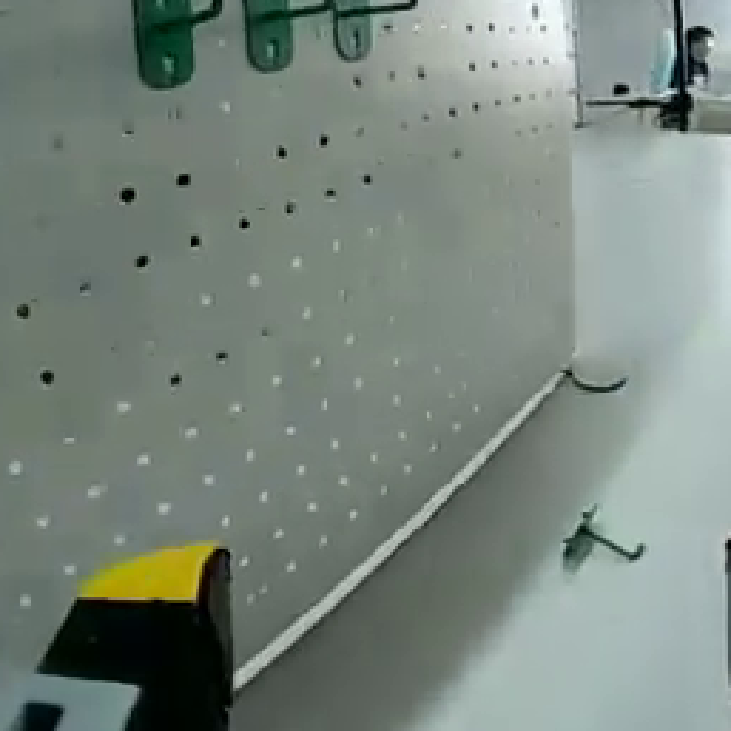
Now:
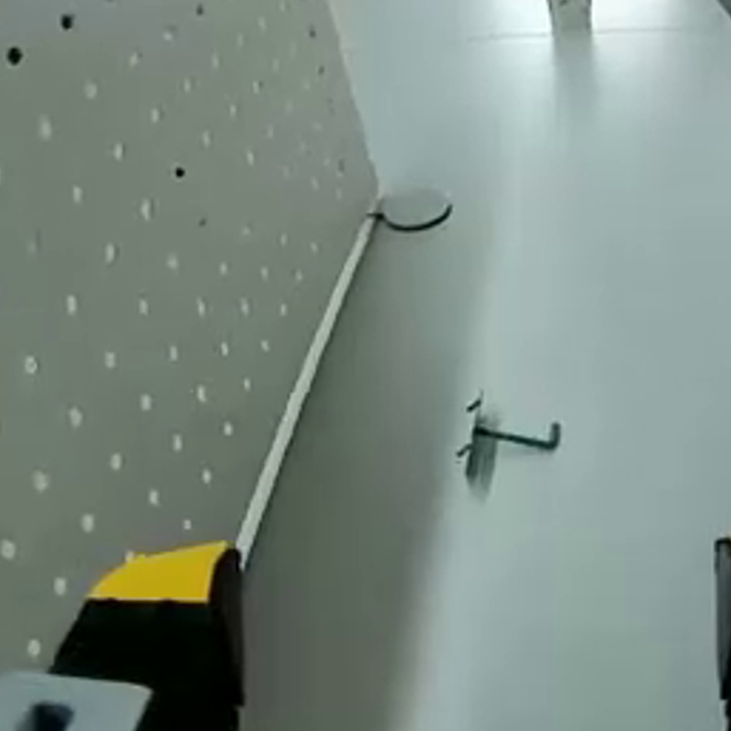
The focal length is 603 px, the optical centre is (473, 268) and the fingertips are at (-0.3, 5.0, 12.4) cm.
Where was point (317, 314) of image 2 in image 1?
[488, 433]
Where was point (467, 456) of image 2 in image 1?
[568, 546]
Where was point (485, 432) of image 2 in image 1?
[590, 533]
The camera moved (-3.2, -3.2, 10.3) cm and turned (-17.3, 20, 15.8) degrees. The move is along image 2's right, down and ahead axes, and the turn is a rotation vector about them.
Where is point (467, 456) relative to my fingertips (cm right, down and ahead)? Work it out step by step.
In image 1: (568, 546)
Lens distortion: too large to triangulate
Depth by eye ≈ 27.2 cm
Right of the camera ≈ -0.2 cm
Down from the camera ≈ 8.8 cm
Offset = (right, down, depth) - fingertips = (-0.2, 8.8, 27.2) - (-0.3, 5.0, 12.4) = (0.1, 3.8, 14.8) cm
Between the fingers? no
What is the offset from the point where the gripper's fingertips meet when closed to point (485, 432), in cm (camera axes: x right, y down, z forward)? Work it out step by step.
In image 1: (590, 533)
Lens distortion: too large to triangulate
Depth by eye ≈ 28.0 cm
Right of the camera ≈ 0.6 cm
Down from the camera ≈ 7.8 cm
Offset = (right, down, depth) - fingertips = (0.6, 7.8, 28.0) - (-0.3, 5.0, 12.4) = (0.9, 2.8, 15.6) cm
Between the fingers? no
